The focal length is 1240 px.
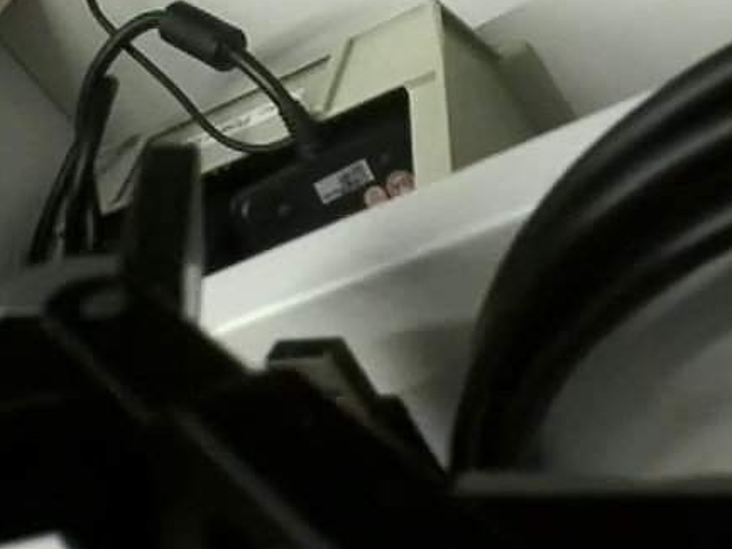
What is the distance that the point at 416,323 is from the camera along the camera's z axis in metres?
0.178

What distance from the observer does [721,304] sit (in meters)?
0.166

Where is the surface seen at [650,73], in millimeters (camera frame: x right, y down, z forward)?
(112, -80, 497)

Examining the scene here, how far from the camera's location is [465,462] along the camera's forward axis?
0.550 feet

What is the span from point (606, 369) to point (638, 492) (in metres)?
0.077

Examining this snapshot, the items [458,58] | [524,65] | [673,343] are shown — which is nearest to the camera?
[673,343]

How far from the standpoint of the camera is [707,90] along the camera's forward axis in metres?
0.139

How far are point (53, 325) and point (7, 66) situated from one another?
1.493 feet

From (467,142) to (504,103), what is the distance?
0.233 feet

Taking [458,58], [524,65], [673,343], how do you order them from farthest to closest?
[524,65] > [458,58] > [673,343]

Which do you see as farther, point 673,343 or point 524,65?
point 524,65

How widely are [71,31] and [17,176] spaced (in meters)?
0.069

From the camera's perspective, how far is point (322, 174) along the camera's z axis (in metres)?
0.420

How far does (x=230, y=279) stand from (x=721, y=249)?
0.265ft

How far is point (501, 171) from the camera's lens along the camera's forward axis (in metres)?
0.173

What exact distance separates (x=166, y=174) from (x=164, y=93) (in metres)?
0.355

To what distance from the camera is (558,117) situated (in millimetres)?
511

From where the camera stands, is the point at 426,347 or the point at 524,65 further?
the point at 524,65

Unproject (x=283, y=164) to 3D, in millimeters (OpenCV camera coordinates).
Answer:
(-30, -39, 441)

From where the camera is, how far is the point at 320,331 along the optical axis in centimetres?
18.3

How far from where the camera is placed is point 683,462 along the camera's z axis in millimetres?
186

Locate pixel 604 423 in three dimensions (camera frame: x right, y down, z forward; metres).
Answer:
(0.034, 0.021, 0.184)
